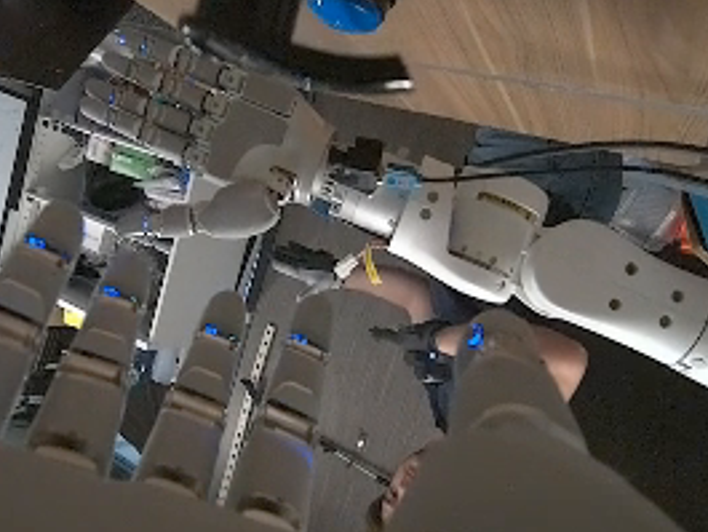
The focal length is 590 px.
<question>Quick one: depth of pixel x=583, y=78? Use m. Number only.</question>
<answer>0.664</answer>
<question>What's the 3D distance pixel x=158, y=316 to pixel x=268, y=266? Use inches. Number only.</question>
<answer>22.8</answer>
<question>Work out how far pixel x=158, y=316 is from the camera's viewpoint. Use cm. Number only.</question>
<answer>199.0</answer>
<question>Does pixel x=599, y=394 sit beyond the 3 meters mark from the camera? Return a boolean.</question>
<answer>False</answer>
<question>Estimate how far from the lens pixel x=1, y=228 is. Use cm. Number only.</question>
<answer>223.7</answer>
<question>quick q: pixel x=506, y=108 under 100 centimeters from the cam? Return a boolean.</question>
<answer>True</answer>
